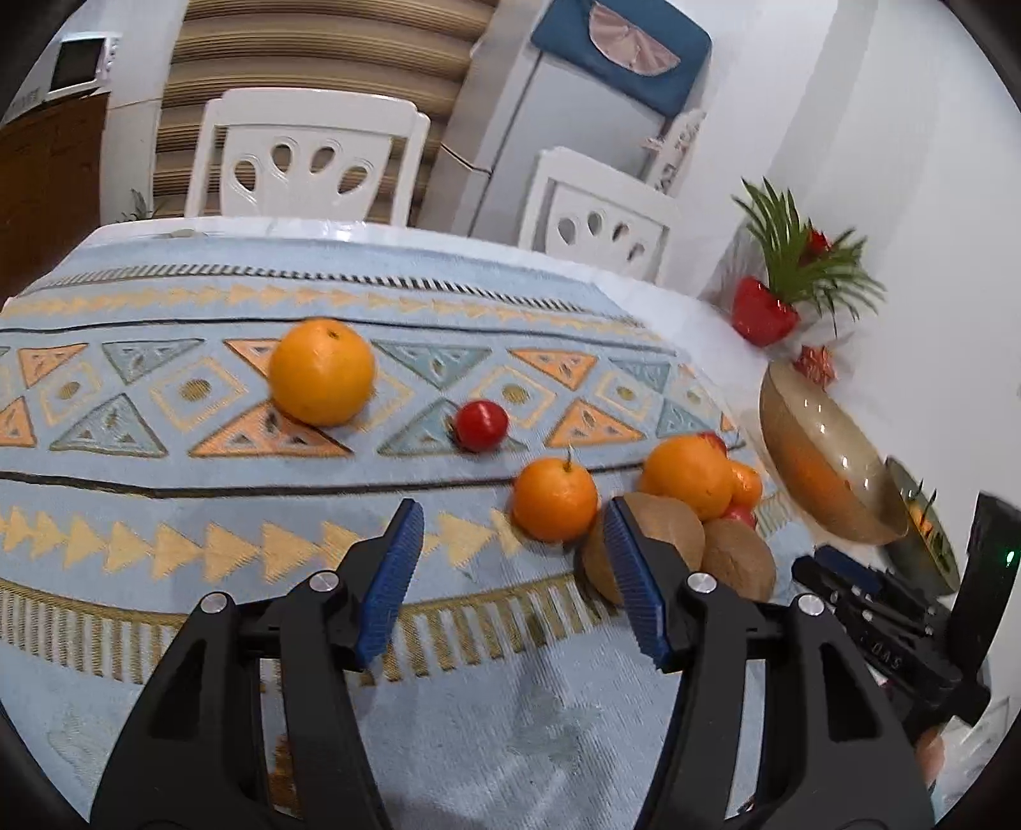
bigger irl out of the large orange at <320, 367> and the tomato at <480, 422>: the large orange
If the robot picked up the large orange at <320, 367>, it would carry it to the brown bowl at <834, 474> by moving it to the right in the frame.
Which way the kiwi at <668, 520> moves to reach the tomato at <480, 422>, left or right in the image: left.
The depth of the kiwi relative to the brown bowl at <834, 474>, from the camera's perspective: closer.
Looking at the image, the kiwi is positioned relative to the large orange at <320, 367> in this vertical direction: down.
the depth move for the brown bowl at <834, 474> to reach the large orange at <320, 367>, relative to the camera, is closer
